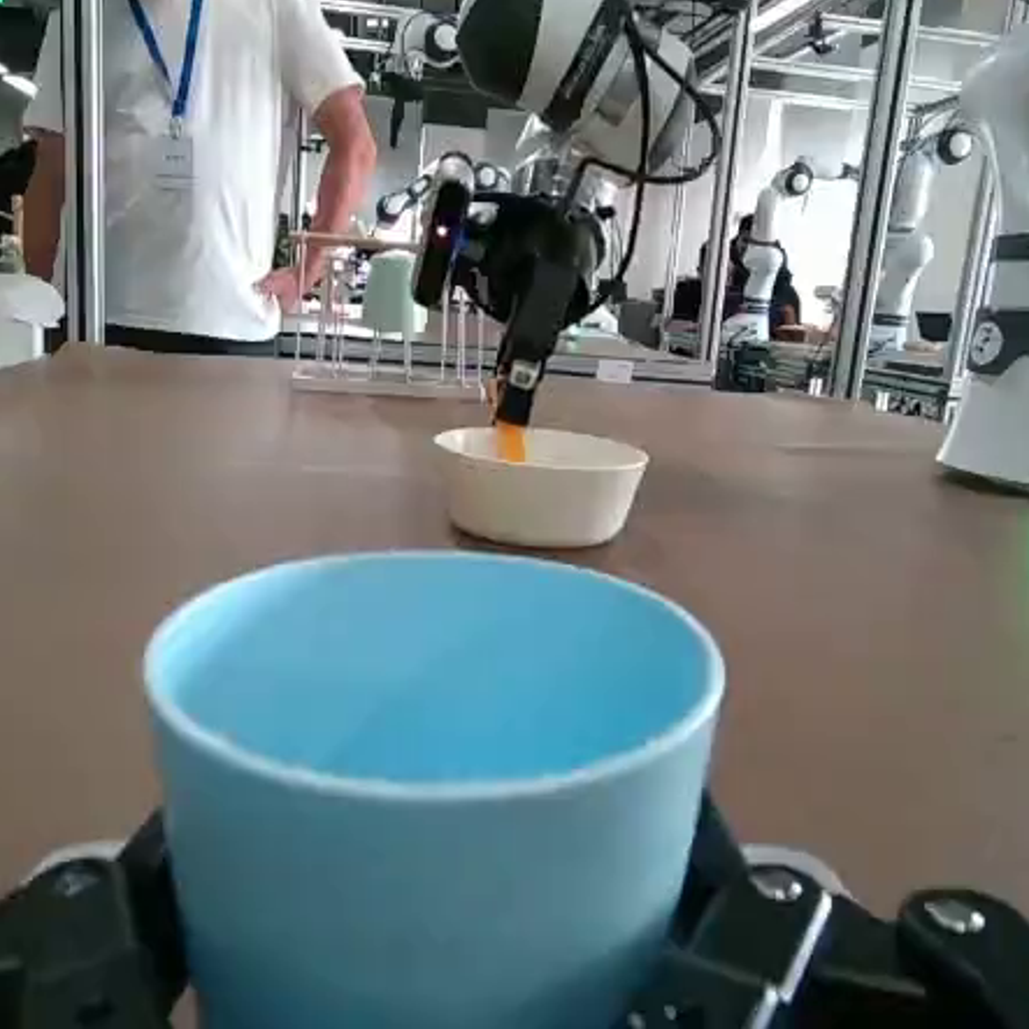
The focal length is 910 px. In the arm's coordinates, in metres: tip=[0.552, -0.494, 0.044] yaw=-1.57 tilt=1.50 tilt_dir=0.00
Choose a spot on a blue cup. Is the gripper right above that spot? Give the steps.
Blue cup: at (426, 809)
Going straight down, the gripper lands at: (453, 776)
Offset right in the image ≈ 0.001 m
Offset up in the image ≈ -0.067 m
Image right, in the arm's axes = (cos(yaw), sin(yaw)) = (cos(-1.57), sin(-1.57)) = (0.001, -1.000)
Image up, in the arm's axes = (-sin(yaw), cos(yaw)) = (1.000, 0.001)
Move = offset right × image right + offset up × image up = 0.001 × (0.001, -1.000) + (-0.067) × (1.000, 0.001) = (-0.067, -0.001) m
Goal = tip + move = (0.552, -0.494) + (-0.067, -0.001) = (0.485, -0.495) m
Length of the move = √((-0.067)² + (-0.001)²) = 0.067 m
Lined up (within 0.02 m)? 0.067 ≥ 0.02, so no
